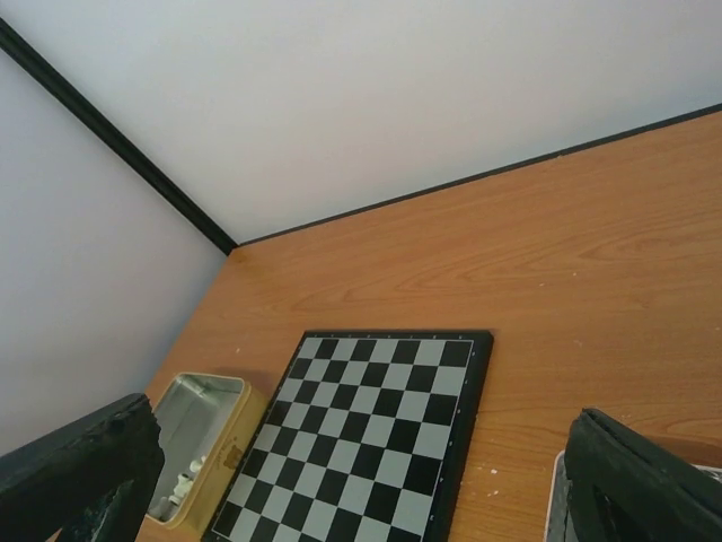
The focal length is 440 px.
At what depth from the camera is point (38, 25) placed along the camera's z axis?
29.35 inches

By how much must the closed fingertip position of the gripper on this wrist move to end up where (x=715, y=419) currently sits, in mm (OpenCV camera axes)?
(260, 78, 226)

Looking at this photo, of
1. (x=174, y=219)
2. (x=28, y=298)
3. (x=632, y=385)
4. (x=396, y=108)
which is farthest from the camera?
(x=174, y=219)

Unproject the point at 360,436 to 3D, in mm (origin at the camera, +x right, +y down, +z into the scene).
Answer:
(0, 177, 465)

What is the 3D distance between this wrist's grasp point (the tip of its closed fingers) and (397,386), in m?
0.399

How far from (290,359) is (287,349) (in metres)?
0.048

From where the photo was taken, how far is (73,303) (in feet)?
2.623

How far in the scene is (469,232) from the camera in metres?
0.608

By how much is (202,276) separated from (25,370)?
382 millimetres

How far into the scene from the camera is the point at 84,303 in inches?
32.00

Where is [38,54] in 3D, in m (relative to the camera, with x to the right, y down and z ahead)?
(-0.584, -0.389, 0.794)

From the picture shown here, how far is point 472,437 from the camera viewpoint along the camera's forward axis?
0.414m

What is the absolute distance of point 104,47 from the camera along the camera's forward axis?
74.0cm

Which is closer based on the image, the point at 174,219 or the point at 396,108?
the point at 396,108

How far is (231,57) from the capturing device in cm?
68.3

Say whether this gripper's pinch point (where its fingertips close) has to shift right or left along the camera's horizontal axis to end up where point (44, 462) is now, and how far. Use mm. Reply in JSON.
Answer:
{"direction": "left", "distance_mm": 46}

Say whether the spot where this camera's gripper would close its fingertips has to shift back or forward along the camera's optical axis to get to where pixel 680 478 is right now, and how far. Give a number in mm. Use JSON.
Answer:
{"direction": "back", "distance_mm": 33}

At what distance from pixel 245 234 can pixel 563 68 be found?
29.15 inches

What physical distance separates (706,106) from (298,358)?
613 millimetres

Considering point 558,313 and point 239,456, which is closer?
point 558,313

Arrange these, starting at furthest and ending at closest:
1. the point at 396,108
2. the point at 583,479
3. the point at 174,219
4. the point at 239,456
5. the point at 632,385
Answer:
the point at 174,219, the point at 396,108, the point at 239,456, the point at 632,385, the point at 583,479

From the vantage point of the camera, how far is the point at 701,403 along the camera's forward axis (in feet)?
1.090

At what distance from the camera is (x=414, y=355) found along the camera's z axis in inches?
19.59

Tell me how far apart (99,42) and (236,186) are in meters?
0.334

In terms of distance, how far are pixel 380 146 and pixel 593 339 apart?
1.512 ft

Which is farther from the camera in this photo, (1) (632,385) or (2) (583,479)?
(1) (632,385)

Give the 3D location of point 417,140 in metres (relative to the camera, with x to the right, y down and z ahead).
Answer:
(0.092, -0.205, 0.705)
